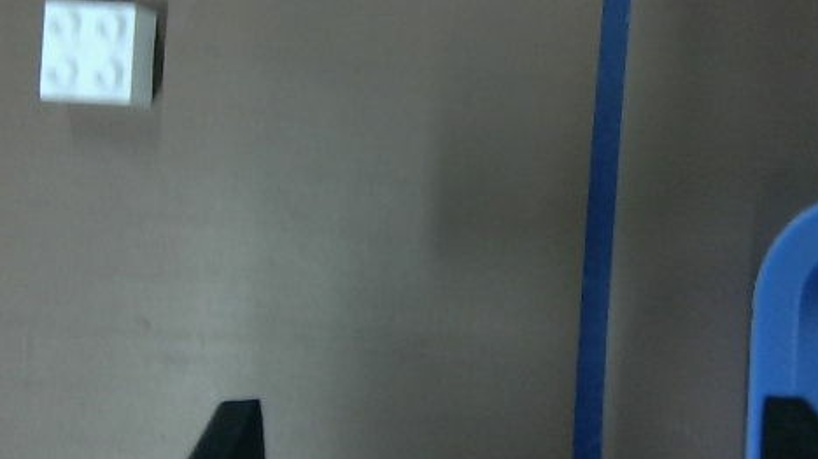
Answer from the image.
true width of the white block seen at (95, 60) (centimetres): 4
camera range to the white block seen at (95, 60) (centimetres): 29
